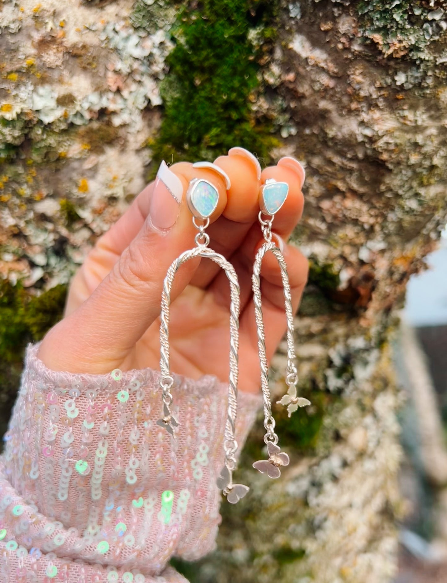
Q: Work out how long the opal earring near <169, 421> is. Round it.
A: Around 3 inches
Q: Estimate the camera's range to the silver bezel setting near <190, 197>. Round it.
A: Around 7 inches
